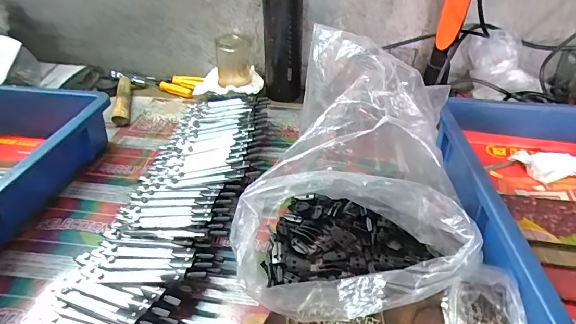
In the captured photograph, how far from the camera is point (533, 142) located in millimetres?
541

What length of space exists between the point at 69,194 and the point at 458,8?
1.954ft

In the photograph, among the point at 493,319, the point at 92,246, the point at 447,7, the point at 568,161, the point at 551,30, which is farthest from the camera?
the point at 551,30

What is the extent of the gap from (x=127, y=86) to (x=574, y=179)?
2.268 ft

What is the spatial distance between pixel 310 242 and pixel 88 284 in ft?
0.708

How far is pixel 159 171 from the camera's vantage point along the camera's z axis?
47.5 cm

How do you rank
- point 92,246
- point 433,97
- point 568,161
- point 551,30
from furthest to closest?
1. point 551,30
2. point 568,161
3. point 433,97
4. point 92,246

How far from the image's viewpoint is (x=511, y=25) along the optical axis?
62.6 centimetres

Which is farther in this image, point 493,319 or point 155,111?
point 155,111

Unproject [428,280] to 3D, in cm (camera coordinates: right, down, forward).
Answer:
(12.4, 10.5, 33.0)

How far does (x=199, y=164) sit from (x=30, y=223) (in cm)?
19.2

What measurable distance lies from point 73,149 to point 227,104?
228 millimetres

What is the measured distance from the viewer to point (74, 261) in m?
0.373

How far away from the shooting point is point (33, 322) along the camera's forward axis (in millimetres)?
323

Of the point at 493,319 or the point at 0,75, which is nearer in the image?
the point at 493,319

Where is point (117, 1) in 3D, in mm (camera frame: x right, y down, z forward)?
(-286, -270, 629)

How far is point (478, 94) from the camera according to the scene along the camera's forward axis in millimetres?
640

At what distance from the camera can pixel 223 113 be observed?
0.566 m

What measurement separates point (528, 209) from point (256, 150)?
32.1 cm

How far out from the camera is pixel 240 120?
0.525 m

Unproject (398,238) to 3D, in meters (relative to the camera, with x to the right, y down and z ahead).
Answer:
(0.114, 0.079, 0.385)

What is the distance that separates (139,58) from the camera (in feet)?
2.341
